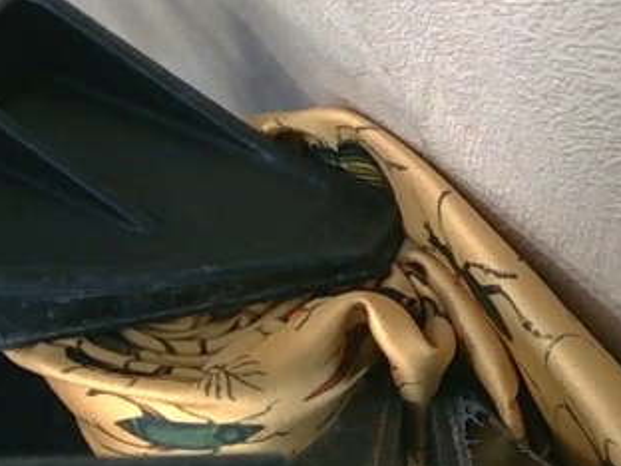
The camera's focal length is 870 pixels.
Q1. in the picture how much farther away pixel x=247, y=110 is than pixel x=313, y=381
A1. about 6.9 cm

Q2. in the picture how much farther away pixel x=277, y=319 is than pixel x=516, y=319
A2. about 2.5 cm

Q3. Report the depth value at pixel x=353, y=411.
A3. about 11.3 cm

Q4. Compute the depth of pixel x=92, y=251 in camera coordinates.
A4. about 13.2 cm

Q5. Tell me the distance from the viewpoint to pixel x=407, y=337.
A5. about 12.1 cm

